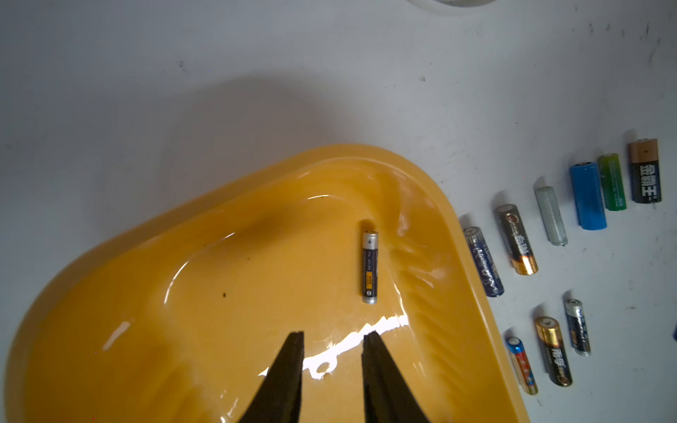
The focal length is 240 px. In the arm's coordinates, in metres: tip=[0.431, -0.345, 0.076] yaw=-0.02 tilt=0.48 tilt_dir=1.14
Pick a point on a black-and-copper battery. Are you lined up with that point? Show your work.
Black-and-copper battery: at (548, 331)
Going straight down, the gripper lands at: (317, 289)
Offset right in the image ≈ 0.179 m
Offset up in the image ≈ -0.042 m
Image right, in the arm's axes = (cos(yaw), sin(yaw)) = (cos(-0.02), sin(-0.02)) = (1.000, -0.020)
Image up, in the arm's axes = (-sin(yaw), cos(yaw)) = (0.020, 1.000)
Move = offset right × image right + offset up × image up = 0.179 × (1.000, -0.020) + (-0.042) × (0.020, 1.000) = (0.178, -0.046) m
New position = tip + move = (0.431, -0.345) + (0.178, -0.046) = (0.609, -0.391) m
Distance to move = √(0.178² + (-0.046)²) = 0.184 m
Lined up (within 0.02 m)? 0.184 ≥ 0.02, so no
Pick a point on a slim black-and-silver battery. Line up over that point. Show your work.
Slim black-and-silver battery: at (370, 237)
Going straight down, the gripper lands at: (317, 289)
Offset right in the image ≈ 0.033 m
Offset up in the image ≈ 0.032 m
Image right, in the arm's axes = (cos(yaw), sin(yaw)) = (cos(-0.02), sin(-0.02)) = (1.000, -0.020)
Image up, in the arm's axes = (-sin(yaw), cos(yaw)) = (0.020, 1.000)
Move = offset right × image right + offset up × image up = 0.033 × (1.000, -0.020) + 0.032 × (0.020, 1.000) = (0.034, 0.031) m
New position = tip + move = (0.431, -0.345) + (0.034, 0.031) = (0.465, -0.314) m
Distance to move = √(0.034² + 0.031²) = 0.046 m
Lined up already (within 0.02 m)? 0.046 ≥ 0.02, so no
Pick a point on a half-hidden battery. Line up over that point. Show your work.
Half-hidden battery: at (476, 241)
Going straight down, the gripper lands at: (317, 289)
Offset right in the image ≈ 0.113 m
Offset up in the image ≈ 0.025 m
Image right, in the arm's axes = (cos(yaw), sin(yaw)) = (cos(-0.02), sin(-0.02)) = (1.000, -0.020)
Image up, in the arm's axes = (-sin(yaw), cos(yaw)) = (0.020, 1.000)
Move = offset right × image right + offset up × image up = 0.113 × (1.000, -0.020) + 0.025 × (0.020, 1.000) = (0.114, 0.023) m
New position = tip + move = (0.431, -0.345) + (0.114, 0.023) = (0.545, -0.322) m
Distance to move = √(0.114² + 0.023²) = 0.116 m
Lined up already (within 0.02 m)? 0.116 ≥ 0.02, so no
